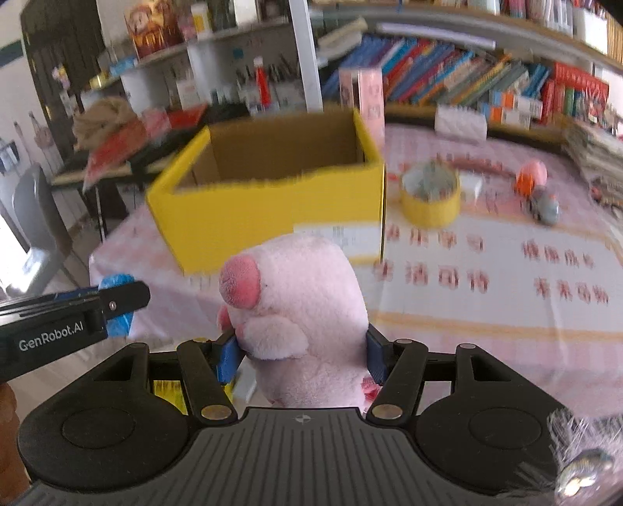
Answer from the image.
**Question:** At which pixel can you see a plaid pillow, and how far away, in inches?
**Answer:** Not visible.

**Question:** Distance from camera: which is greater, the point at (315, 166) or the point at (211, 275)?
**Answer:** The point at (315, 166).

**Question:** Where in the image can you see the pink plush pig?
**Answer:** (300, 311)

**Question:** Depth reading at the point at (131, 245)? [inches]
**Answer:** 16.5 inches.

